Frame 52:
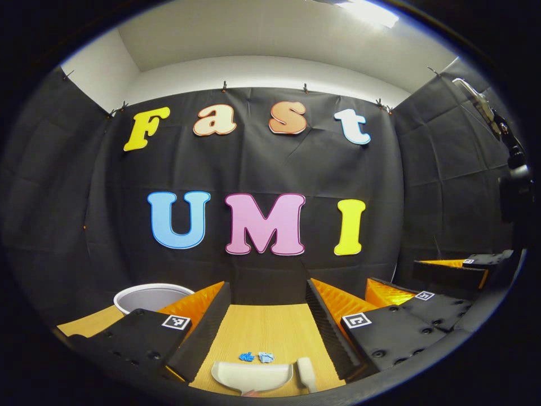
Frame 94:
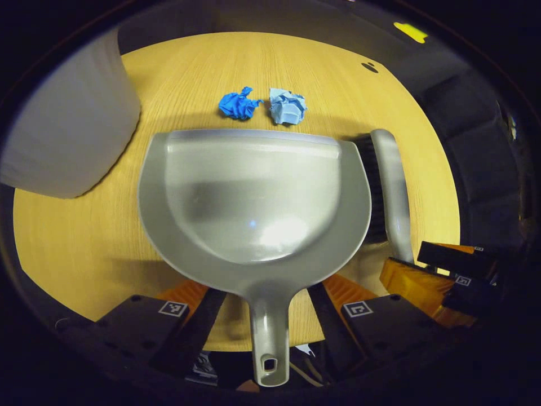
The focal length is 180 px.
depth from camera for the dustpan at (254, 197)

14.6 cm

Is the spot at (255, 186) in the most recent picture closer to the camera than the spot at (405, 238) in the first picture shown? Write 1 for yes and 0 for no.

1

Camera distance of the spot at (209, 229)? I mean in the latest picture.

13.8 cm

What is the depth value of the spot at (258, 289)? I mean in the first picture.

70.7 cm

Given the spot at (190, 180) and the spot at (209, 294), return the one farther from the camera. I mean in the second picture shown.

the spot at (190, 180)

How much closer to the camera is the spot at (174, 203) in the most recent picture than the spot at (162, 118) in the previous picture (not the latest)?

63.4 cm

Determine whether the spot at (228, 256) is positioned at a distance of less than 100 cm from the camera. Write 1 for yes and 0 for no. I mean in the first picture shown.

1

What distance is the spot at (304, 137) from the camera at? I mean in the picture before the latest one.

79.6 cm

